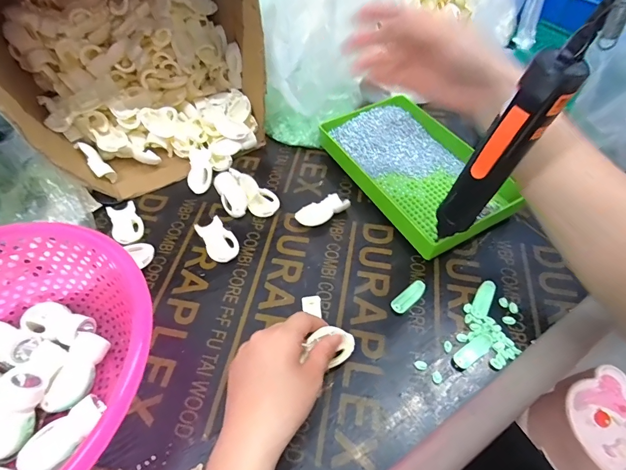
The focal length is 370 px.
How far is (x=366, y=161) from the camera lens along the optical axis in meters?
0.50

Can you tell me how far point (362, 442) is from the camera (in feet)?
1.04

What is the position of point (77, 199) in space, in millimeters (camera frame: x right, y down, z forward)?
(-280, -42, 442)

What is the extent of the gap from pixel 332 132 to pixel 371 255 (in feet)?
0.66

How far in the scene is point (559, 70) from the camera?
214 mm

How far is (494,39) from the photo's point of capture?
0.59 m

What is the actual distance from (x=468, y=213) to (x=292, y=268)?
0.638 ft

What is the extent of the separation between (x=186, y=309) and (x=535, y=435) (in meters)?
0.91

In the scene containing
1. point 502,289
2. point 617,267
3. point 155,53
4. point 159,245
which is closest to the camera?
point 617,267

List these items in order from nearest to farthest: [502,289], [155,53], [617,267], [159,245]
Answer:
[617,267] → [502,289] → [159,245] → [155,53]

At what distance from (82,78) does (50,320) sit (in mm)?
310

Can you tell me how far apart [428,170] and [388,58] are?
0.18 metres

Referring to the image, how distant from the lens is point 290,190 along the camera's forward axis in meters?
0.50

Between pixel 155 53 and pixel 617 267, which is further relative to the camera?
pixel 155 53

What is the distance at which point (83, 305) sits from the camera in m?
0.38

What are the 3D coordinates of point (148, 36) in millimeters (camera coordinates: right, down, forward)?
(-222, -267, 499)

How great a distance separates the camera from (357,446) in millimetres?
314

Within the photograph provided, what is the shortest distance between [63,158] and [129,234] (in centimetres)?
11.3

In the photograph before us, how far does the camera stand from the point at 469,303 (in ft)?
1.27

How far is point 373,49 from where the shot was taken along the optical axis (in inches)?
14.19

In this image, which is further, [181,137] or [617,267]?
[181,137]

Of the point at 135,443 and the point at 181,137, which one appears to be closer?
the point at 135,443

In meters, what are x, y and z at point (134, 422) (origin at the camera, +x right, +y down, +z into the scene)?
(-0.159, 0.166, 0.329)
